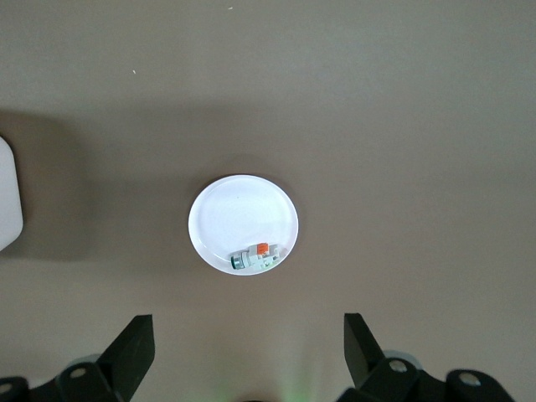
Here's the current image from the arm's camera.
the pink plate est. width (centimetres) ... 18.3
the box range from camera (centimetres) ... 49.6
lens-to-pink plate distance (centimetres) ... 55.6
